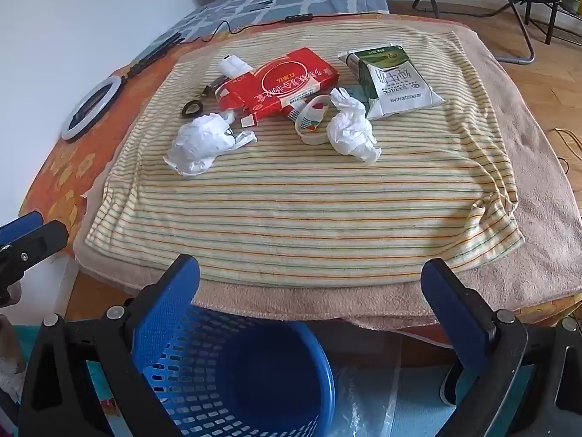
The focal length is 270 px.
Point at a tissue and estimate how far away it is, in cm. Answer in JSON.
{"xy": [350, 136], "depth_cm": 24.9}
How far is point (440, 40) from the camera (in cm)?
39.3
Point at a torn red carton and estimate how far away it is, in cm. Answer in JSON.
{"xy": [297, 75], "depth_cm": 32.3}
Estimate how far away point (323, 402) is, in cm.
18.0
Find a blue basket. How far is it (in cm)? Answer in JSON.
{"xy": [230, 378], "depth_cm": 37.6}
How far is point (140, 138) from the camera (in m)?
0.371
